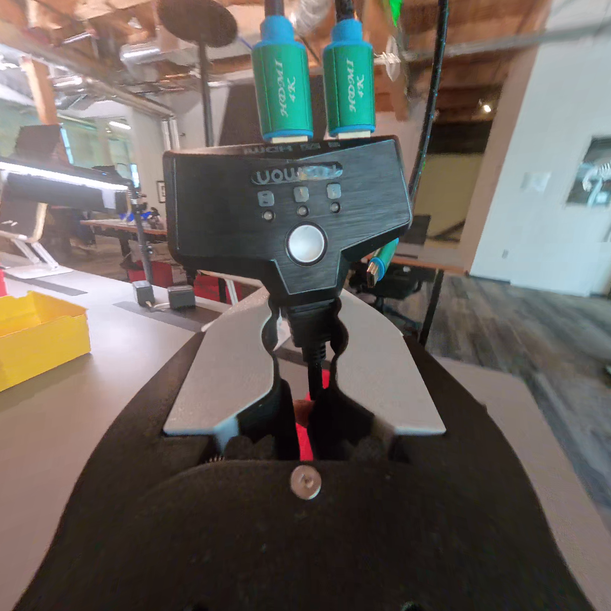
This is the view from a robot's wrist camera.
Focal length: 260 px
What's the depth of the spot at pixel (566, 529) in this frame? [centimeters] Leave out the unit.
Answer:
30.2
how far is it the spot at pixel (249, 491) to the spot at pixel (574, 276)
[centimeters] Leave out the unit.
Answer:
522.8
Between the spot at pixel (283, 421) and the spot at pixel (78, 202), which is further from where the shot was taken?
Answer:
spot at pixel (78, 202)
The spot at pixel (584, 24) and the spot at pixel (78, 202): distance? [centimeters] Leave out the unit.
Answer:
488.3
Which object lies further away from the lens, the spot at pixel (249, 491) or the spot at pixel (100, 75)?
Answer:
spot at pixel (100, 75)
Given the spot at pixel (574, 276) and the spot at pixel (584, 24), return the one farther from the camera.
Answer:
spot at pixel (574, 276)
